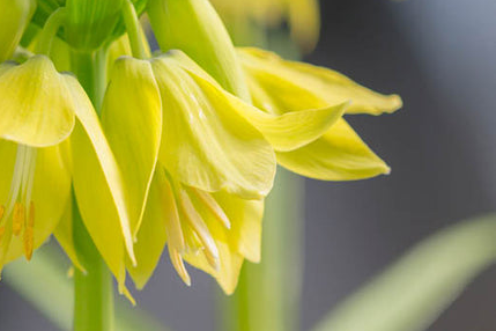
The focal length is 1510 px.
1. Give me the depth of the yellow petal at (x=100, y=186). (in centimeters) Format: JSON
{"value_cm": 34.1}
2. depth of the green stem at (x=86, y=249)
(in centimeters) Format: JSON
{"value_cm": 36.3}
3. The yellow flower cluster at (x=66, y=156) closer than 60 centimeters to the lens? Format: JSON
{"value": true}
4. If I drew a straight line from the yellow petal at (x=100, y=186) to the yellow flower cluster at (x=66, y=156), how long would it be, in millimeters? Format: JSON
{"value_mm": 35}
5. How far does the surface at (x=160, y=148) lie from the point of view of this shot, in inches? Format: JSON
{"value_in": 13.8}
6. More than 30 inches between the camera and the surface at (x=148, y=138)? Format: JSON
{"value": false}
